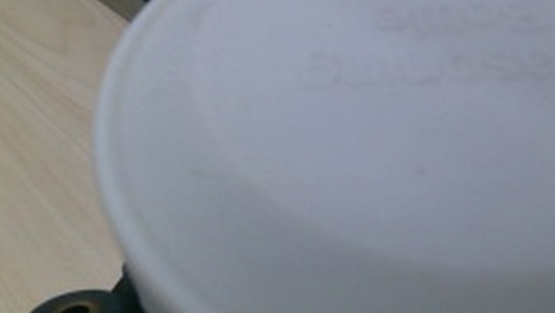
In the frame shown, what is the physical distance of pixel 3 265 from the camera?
22.0 centimetres

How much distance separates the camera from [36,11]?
32.4cm

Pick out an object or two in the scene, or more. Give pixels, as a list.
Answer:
- round white lid [477, 159]

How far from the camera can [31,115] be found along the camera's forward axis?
0.884 feet

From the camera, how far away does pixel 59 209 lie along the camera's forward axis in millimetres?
232
